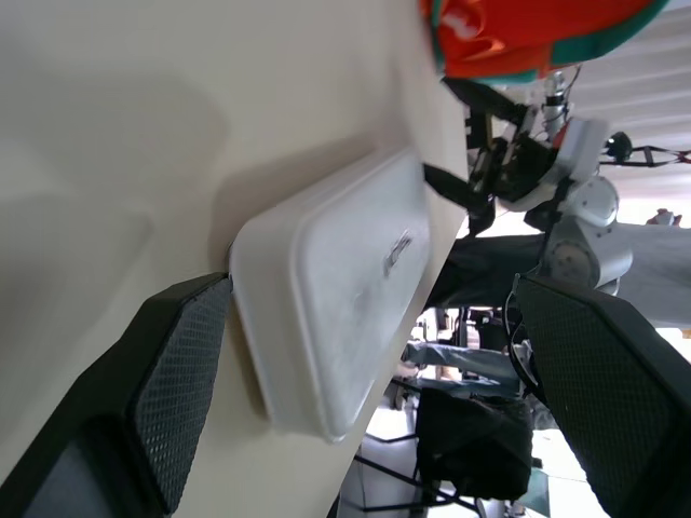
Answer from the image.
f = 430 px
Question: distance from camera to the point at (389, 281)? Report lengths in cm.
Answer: 21.0

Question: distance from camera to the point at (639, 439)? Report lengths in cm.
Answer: 6.1

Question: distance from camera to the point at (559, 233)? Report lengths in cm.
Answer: 34.2

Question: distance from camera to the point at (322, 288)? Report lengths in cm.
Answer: 13.3

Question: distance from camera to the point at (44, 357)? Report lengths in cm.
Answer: 8.4

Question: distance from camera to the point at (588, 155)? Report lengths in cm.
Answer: 28.5

